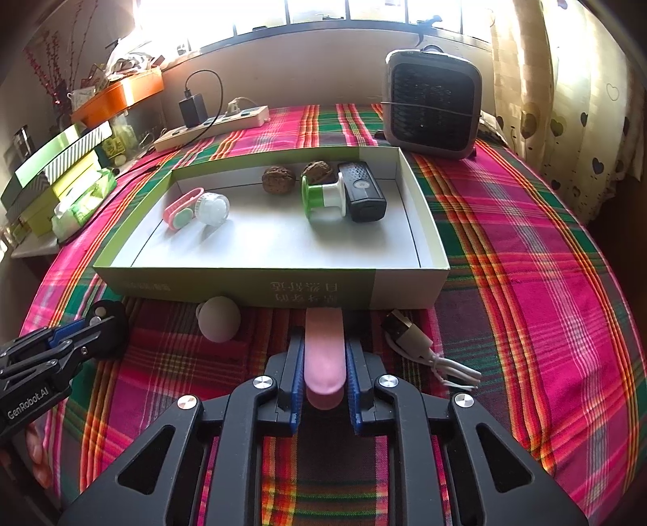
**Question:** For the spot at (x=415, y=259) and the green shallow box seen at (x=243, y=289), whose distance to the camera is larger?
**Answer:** the spot at (x=415, y=259)

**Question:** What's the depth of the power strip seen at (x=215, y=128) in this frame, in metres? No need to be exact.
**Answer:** ~0.38m

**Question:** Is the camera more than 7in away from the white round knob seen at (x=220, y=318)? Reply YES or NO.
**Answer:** NO

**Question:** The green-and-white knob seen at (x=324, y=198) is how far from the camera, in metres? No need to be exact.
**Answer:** ~0.17m

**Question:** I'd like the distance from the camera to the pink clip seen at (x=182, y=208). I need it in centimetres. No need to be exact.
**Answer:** ~20cm

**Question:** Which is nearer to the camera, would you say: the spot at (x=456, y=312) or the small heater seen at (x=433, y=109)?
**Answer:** the spot at (x=456, y=312)

